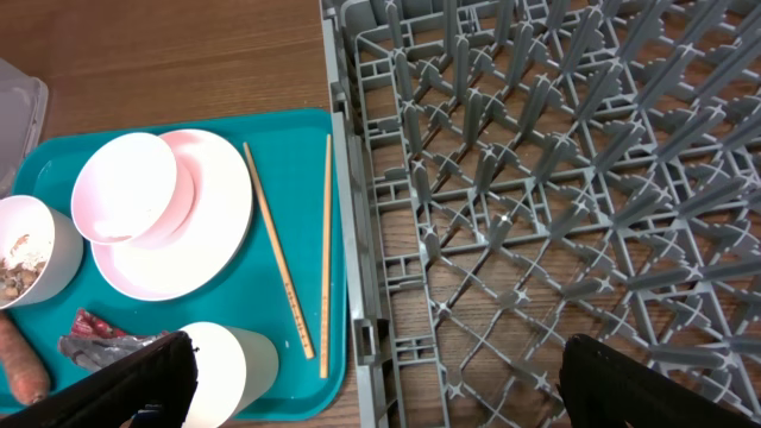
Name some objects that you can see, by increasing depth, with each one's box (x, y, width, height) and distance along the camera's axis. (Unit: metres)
1. white cup: [181, 322, 97, 106], 0.275 m
2. gray plastic dish rack: [321, 0, 440, 427], 0.350 m
3. wooden chopstick: [244, 143, 70, 216], 0.373 m
4. pink plate: [92, 130, 161, 171], 0.403 m
5. teal tray: [11, 109, 336, 312], 0.421 m
6. white cup: [0, 195, 83, 114], 0.427 m

